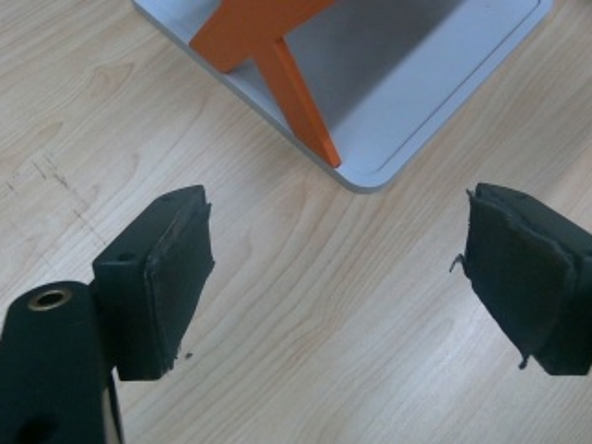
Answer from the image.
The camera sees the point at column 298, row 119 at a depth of 9.9 in.
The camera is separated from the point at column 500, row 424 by 9.0 in.
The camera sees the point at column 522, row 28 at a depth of 12.1 in.
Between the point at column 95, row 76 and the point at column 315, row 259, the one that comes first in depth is the point at column 315, row 259.
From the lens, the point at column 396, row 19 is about 12.2 in away.
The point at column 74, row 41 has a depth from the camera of 12.4 in.
